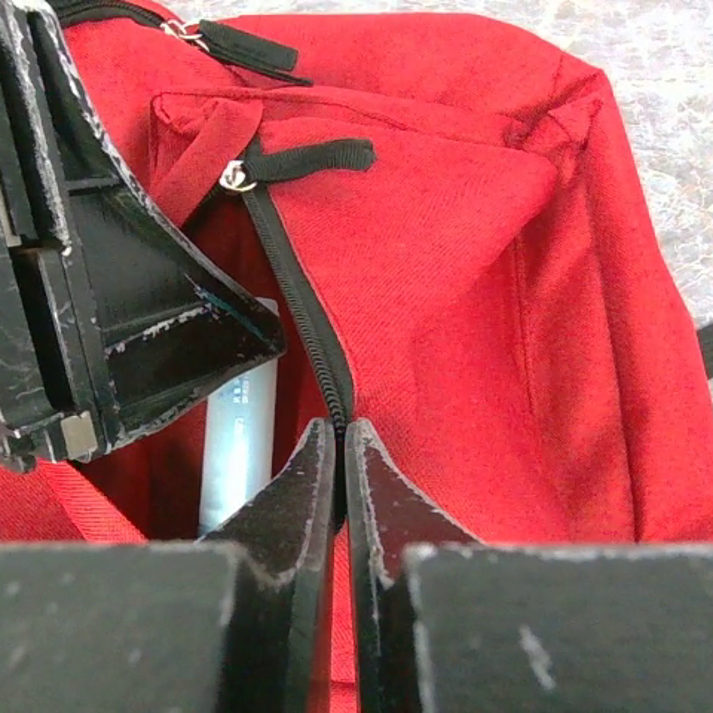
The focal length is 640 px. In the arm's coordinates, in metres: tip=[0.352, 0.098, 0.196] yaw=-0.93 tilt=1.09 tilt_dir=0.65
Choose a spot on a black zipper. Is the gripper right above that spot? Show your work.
Black zipper: pixel (294, 282)
Where the gripper would land: (350, 464)
Gap right in the image ≈ -0.014 m
Gap up in the image ≈ 0.044 m
Image right, in the arm's axes = (cos(yaw), sin(yaw)) = (cos(-0.93), sin(-0.93)) = (0.598, -0.802)
Image up, in the arm's axes = (-sin(yaw), cos(yaw)) = (0.802, 0.598)
Move = gap right * image right + gap up * image up = -0.014 * (0.598, -0.802) + 0.044 * (0.802, 0.598) = (0.027, 0.038) m
New position = tip + move = (0.352, 0.098) + (0.027, 0.038) = (0.379, 0.136) m
Distance to move = sqrt(0.027^2 + 0.038^2) = 0.047 m
Lined up (within 0.02 m)? 0.047 >= 0.02, so no
